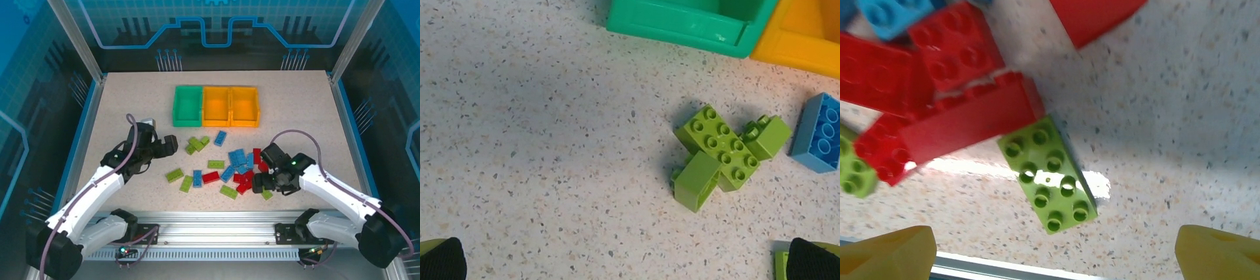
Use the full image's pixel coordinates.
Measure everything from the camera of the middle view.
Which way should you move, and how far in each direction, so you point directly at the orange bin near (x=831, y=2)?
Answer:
21.0 centimeters right / 3.5 centimeters up
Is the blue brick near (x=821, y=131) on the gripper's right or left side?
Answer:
right
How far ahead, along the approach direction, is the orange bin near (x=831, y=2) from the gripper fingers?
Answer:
30.6 centimeters
